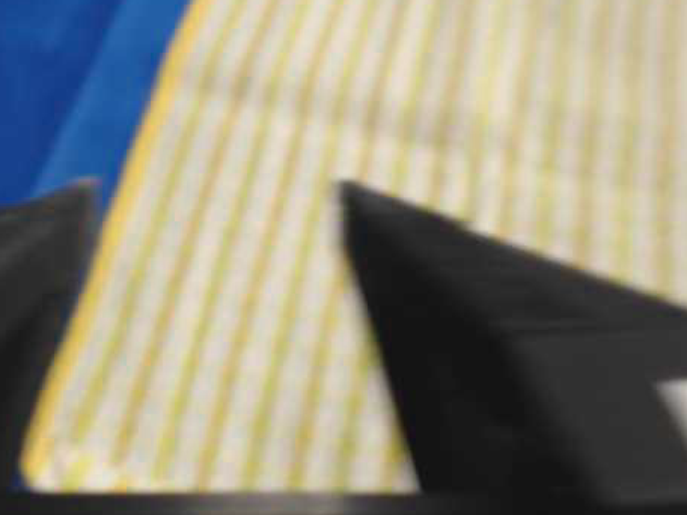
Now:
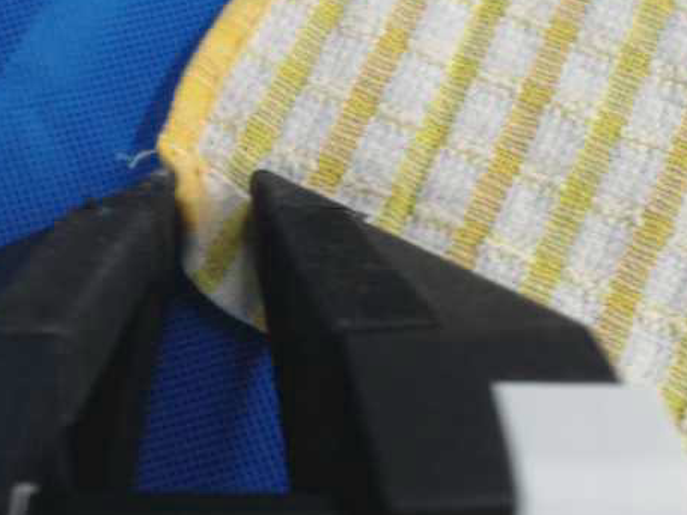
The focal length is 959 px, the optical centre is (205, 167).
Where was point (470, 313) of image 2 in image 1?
on the gripper
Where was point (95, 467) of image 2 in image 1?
on the gripper
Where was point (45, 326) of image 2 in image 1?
on the gripper
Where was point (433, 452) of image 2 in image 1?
on the gripper
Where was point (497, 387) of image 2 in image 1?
on the gripper
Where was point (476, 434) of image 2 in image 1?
on the gripper
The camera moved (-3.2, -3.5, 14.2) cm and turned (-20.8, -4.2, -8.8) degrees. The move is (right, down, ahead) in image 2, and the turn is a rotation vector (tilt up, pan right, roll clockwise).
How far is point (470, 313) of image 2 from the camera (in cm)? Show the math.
In image 1: it moves with the camera, so can't triangulate
Depth by eye ≈ 8.6 cm
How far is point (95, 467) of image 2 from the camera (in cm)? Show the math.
In image 1: it moves with the camera, so can't triangulate
Depth by eye ≈ 8.8 cm
